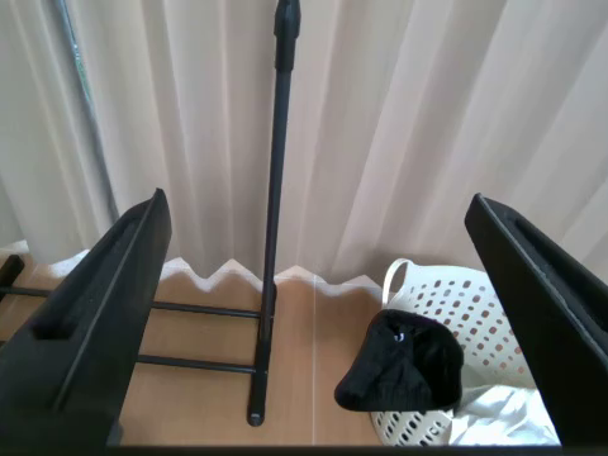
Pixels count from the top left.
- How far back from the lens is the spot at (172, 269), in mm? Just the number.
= 1253
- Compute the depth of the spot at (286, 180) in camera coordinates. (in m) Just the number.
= 1.022
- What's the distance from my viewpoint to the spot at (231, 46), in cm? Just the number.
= 81.6
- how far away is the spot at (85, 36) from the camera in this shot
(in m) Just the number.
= 0.732
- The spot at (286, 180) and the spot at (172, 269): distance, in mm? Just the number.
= 493
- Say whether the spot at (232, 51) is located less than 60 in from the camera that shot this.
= yep
